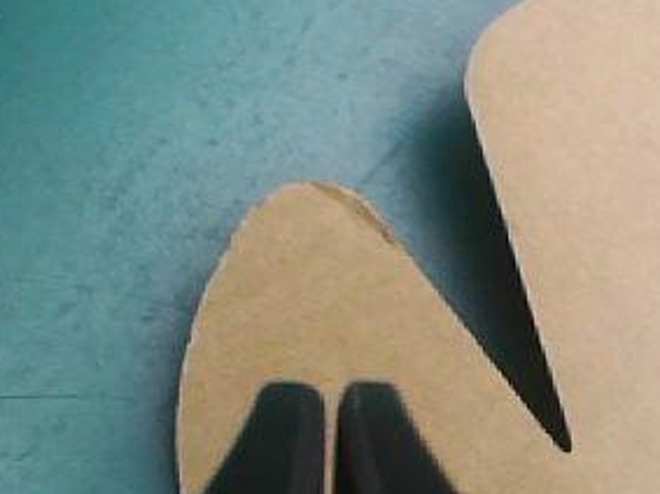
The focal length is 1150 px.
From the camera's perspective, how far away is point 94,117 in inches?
12.42

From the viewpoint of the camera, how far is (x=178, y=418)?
30.9 cm

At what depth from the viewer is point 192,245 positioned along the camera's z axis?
0.317 meters

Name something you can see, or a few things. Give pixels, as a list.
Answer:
- v-shaped notch (525, 369)

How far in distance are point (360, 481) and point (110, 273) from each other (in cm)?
22.3

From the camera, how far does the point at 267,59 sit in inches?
12.76

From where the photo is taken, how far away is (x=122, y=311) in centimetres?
31.2

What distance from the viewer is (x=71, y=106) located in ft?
1.032

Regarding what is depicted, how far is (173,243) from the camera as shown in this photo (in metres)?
0.316

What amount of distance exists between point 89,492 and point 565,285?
134 mm

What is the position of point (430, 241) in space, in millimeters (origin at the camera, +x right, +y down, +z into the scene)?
(28, -2, 326)

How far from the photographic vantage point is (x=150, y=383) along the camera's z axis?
0.312m

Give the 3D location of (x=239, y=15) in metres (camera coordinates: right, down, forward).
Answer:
(-0.026, -0.066, 0.324)

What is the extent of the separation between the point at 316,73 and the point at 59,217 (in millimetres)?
82

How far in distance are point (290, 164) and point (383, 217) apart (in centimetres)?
3.0
